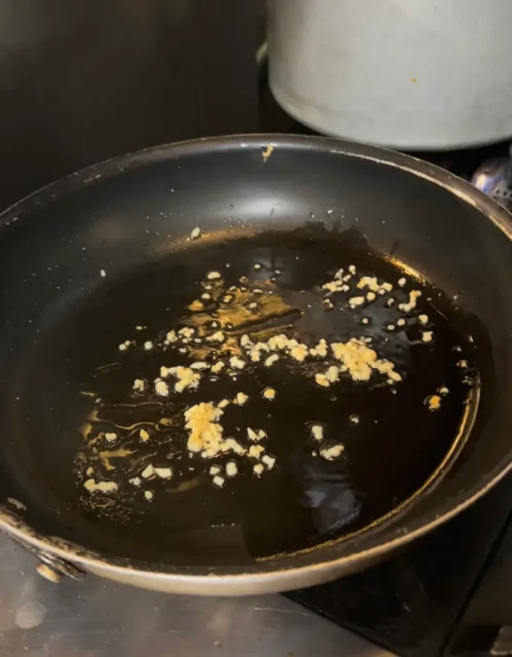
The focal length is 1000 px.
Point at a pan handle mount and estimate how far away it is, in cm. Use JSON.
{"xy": [52, 564], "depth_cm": 43.9}
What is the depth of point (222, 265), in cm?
59.6
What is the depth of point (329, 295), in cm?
57.2
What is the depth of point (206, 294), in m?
0.576
